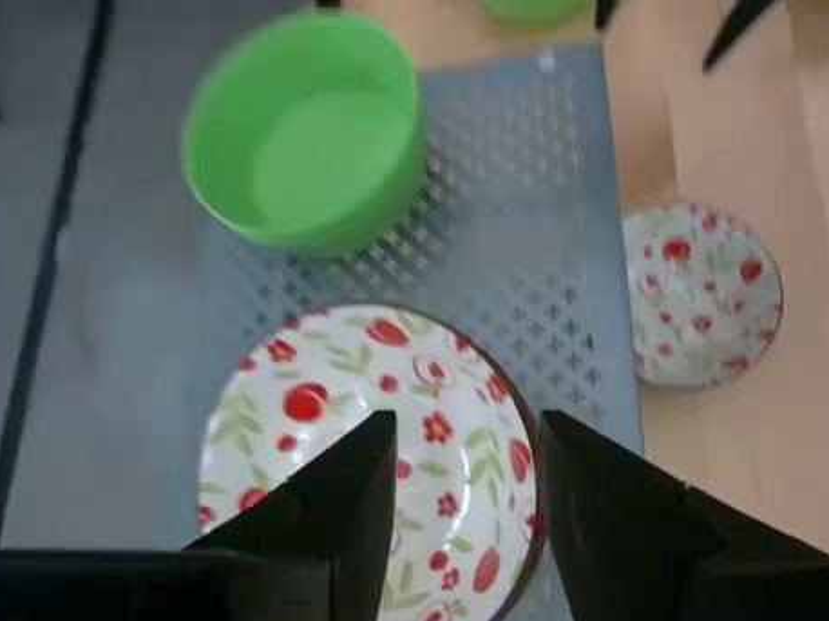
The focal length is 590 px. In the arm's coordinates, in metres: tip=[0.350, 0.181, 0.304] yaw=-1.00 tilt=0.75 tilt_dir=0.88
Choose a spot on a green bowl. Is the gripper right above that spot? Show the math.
Green bowl: pixel (306, 116)
Going straight down, the gripper lands at: (525, 482)
Offset right in the image: about -0.111 m
Offset up in the image: about 0.206 m
Image right, in the arm's axes = (cos(yaw), sin(yaw)) = (cos(-1.00), sin(-1.00)) = (0.540, -0.841)
Image up, in the arm's axes = (-sin(yaw), cos(yaw)) = (0.841, 0.540)
Move = offset right * image right + offset up * image up = -0.111 * (0.540, -0.841) + 0.206 * (0.841, 0.540) = (0.113, 0.205) m
Target = tip + move = (0.350, 0.181) + (0.113, 0.205) = (0.463, 0.386) m
Length of the move = sqrt(0.113^2 + 0.205^2) = 0.234 m
Lined up (within 0.02 m)? 0.234 >= 0.02, so no
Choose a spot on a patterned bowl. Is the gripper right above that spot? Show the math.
Patterned bowl: pixel (699, 265)
Going straight down, the gripper lands at: (525, 482)
Offset right in the image: about 0.106 m
Offset up in the image: about 0.163 m
Image right, in the arm's axes = (cos(yaw), sin(yaw)) = (cos(-1.00), sin(-1.00)) = (0.540, -0.841)
Image up, in the arm's axes = (-sin(yaw), cos(yaw)) = (0.841, 0.540)
Move = offset right * image right + offset up * image up = 0.106 * (0.540, -0.841) + 0.163 * (0.841, 0.540) = (0.194, -0.001) m
Target = tip + move = (0.350, 0.181) + (0.194, -0.001) = (0.544, 0.180) m
Length of the move = sqrt(0.194^2 + (-0.001)^2) = 0.194 m
Lined up (within 0.02 m)? 0.194 >= 0.02, so no
